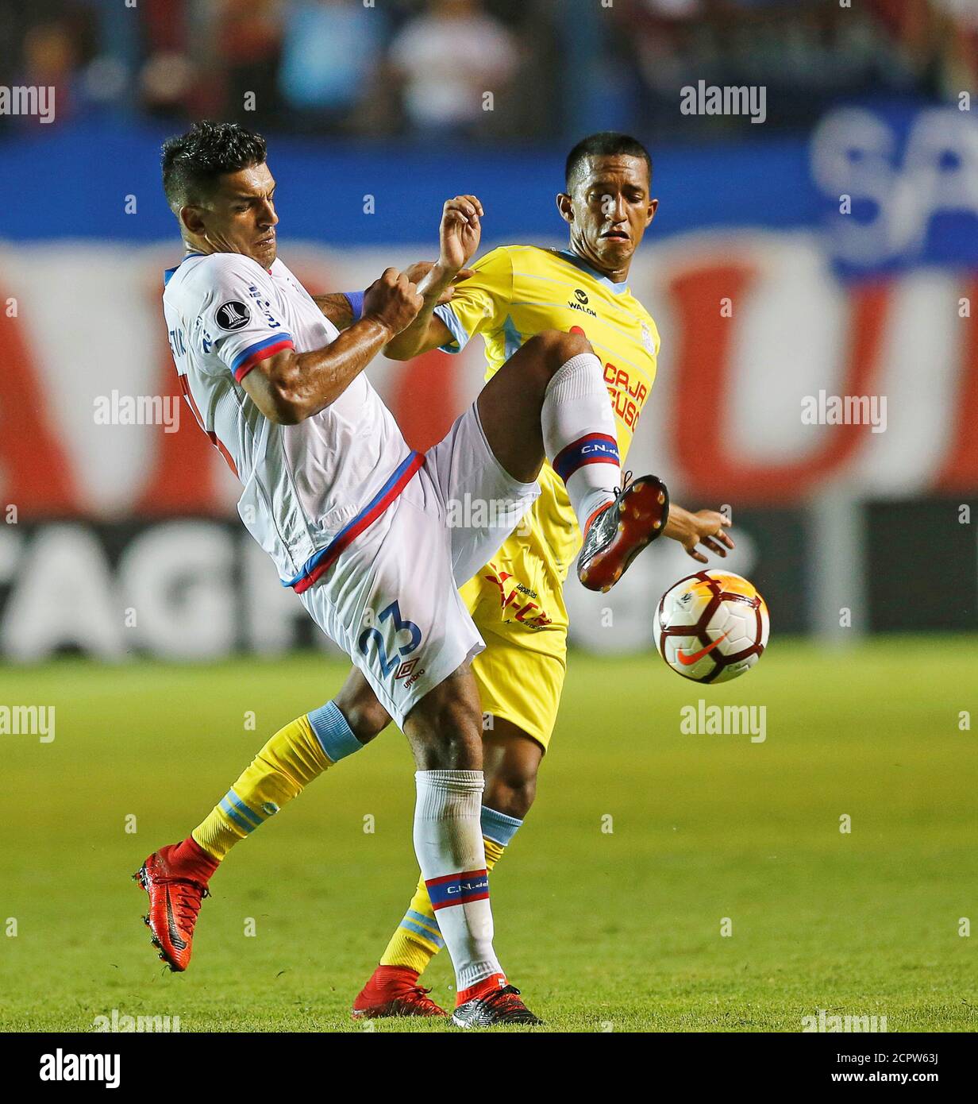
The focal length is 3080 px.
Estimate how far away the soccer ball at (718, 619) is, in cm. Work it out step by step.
Edge pixels: (653, 627), (769, 627)
Actual size ≈ 28.5 cm
Size in the image = 769 - 653 = 116 px
Depth = focal length · actual size / size in the image = 3080 · 28.5 / 116 = 756.7 cm
